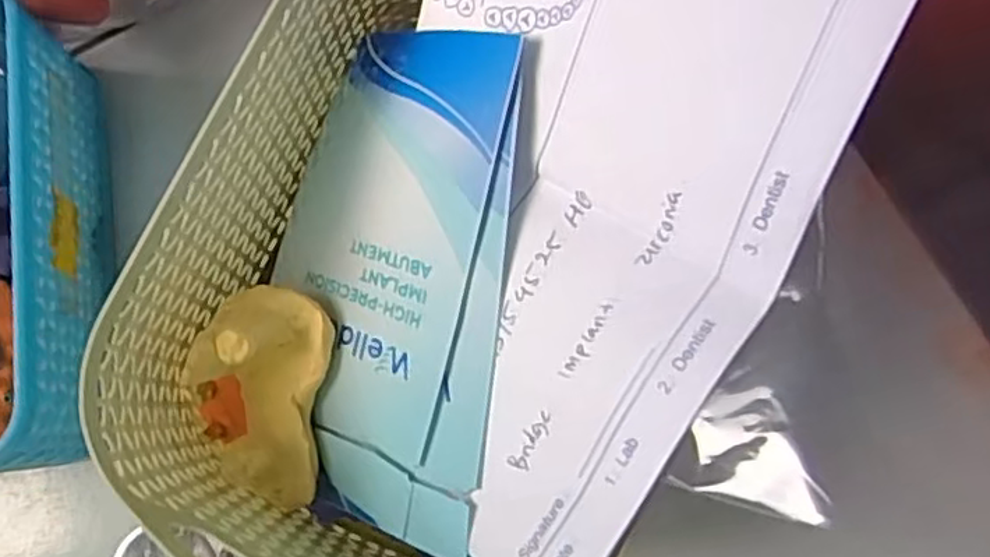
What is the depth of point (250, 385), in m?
0.195
